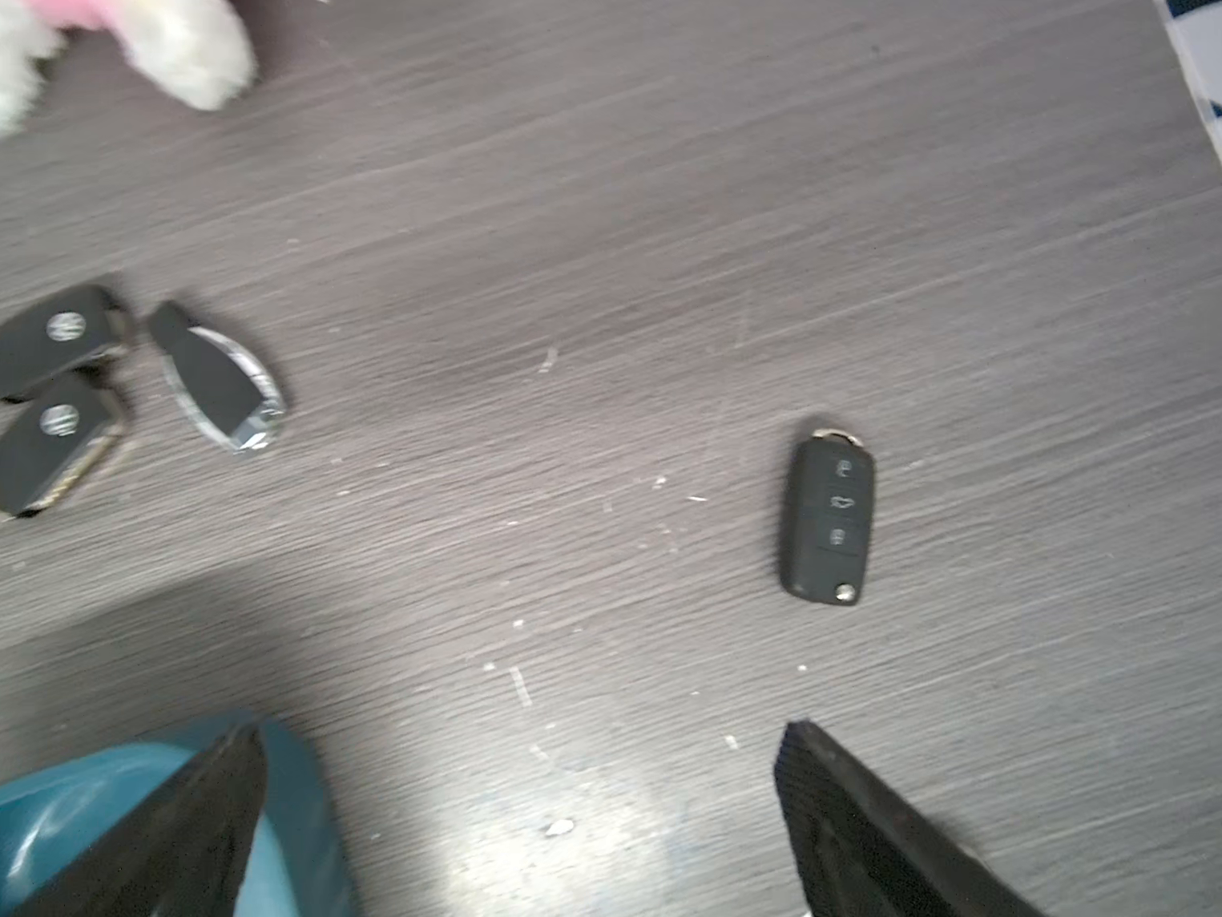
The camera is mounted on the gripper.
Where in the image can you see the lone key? 827,521
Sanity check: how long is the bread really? I don't see the bread anywhere in the frame.
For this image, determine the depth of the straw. There isn't a straw in this view.
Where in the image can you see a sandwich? No sandwich in view, so I can't say.
